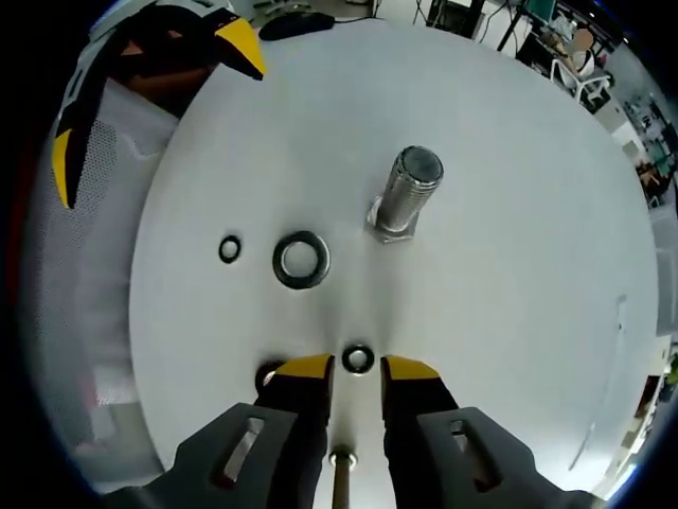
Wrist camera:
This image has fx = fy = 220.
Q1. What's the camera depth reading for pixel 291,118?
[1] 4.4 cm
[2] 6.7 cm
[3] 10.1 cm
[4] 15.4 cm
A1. [4] 15.4 cm

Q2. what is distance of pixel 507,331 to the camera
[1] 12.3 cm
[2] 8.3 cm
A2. [1] 12.3 cm

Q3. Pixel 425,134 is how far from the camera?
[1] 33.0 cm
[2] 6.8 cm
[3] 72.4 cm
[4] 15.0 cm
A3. [4] 15.0 cm

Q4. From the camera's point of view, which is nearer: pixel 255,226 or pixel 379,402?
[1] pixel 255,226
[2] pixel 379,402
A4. [2] pixel 379,402

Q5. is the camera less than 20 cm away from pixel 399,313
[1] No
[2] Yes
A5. [2] Yes

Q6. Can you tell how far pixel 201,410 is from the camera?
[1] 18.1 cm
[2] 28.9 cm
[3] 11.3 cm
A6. [3] 11.3 cm

